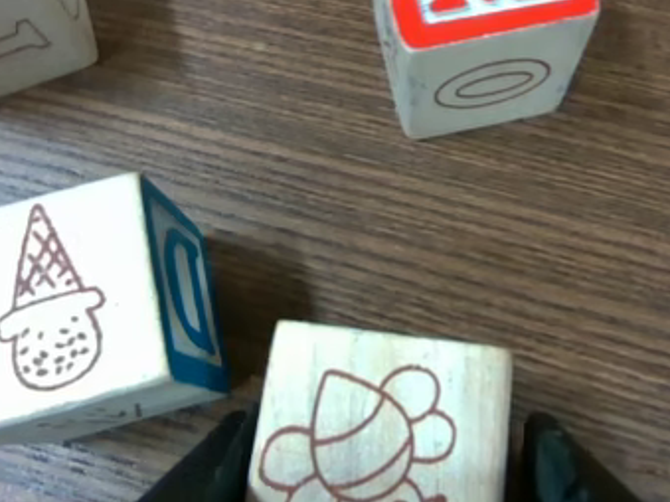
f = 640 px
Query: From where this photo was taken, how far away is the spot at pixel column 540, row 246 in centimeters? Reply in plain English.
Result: Around 11.6 cm.
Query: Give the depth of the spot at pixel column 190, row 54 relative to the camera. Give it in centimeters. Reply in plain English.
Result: That's 13.6 cm.
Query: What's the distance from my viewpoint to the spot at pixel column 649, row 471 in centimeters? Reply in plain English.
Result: 10.3 cm.
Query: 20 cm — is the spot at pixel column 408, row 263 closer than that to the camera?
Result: Yes
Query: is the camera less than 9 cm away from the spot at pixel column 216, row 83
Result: No
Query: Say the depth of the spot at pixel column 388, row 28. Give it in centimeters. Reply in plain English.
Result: The camera is 10.6 cm from the spot at pixel column 388, row 28.
